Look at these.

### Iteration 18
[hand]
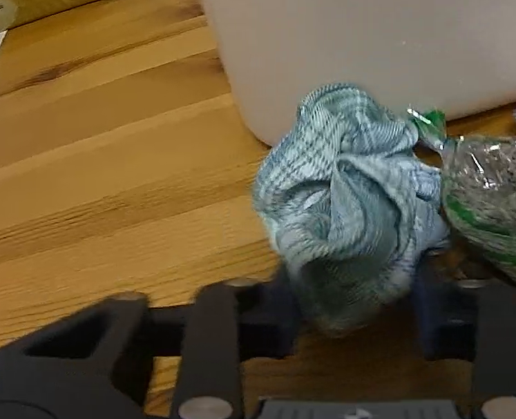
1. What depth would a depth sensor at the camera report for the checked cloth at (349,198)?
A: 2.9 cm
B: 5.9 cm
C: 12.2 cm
C

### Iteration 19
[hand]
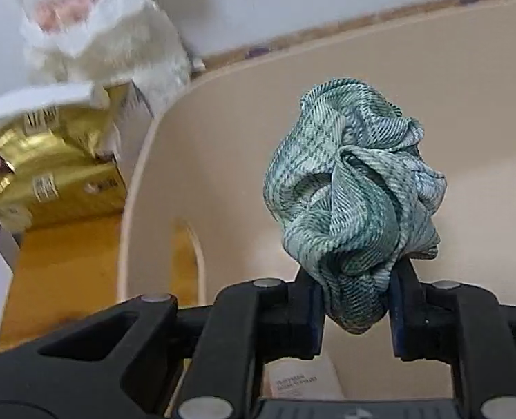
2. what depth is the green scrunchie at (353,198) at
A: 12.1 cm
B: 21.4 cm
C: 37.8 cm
A
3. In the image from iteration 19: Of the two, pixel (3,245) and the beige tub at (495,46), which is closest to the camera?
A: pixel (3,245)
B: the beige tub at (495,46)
B

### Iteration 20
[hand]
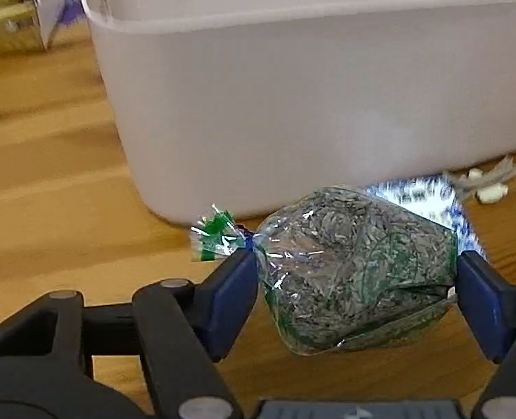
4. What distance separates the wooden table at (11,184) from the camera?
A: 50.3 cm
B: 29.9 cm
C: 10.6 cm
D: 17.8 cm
B
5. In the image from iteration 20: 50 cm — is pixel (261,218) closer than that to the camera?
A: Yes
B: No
A
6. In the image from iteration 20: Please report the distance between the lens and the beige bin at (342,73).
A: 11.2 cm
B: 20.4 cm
B
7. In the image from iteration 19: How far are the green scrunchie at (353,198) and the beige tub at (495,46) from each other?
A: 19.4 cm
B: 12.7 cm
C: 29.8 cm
A
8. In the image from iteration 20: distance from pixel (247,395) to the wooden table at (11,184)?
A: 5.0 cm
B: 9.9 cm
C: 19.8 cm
C
